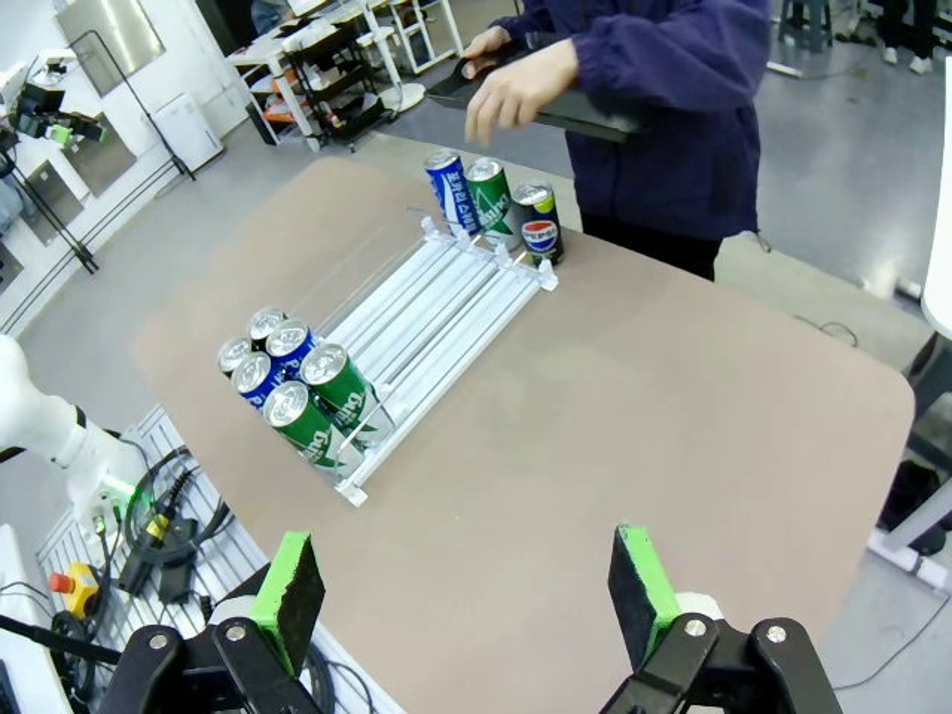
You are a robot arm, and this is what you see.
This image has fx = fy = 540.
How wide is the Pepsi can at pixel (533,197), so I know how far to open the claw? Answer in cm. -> 4.7 cm
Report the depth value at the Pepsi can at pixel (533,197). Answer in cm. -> 63.5 cm
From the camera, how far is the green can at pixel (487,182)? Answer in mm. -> 663 mm
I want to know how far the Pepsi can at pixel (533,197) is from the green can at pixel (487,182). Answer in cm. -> 6.9 cm
